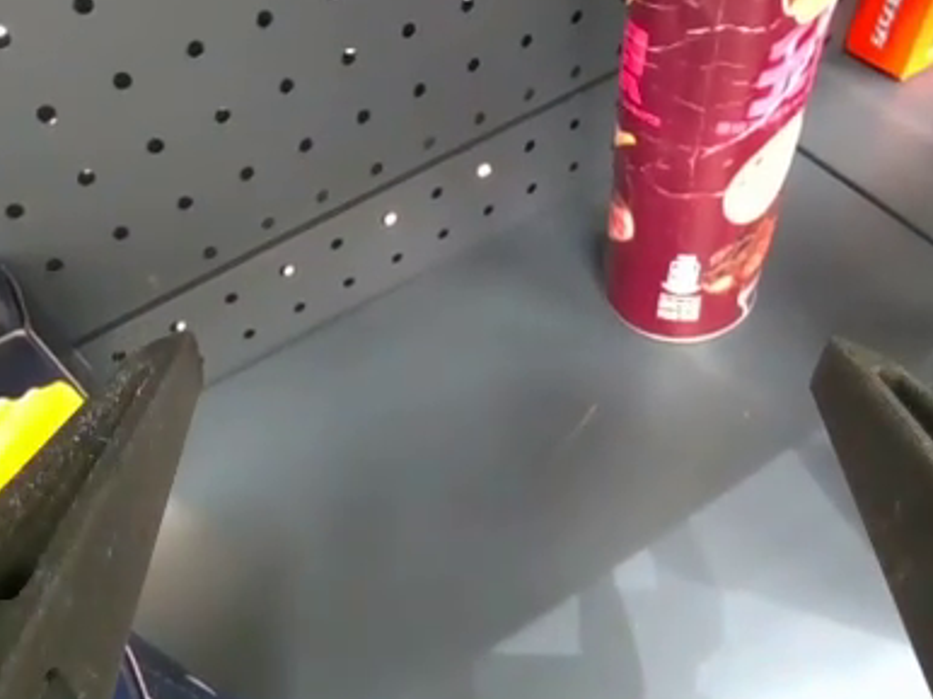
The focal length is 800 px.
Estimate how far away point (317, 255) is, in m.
0.327
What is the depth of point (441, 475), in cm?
31.0
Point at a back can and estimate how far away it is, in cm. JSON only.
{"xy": [699, 158], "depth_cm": 25.3}
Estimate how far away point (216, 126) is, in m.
0.266
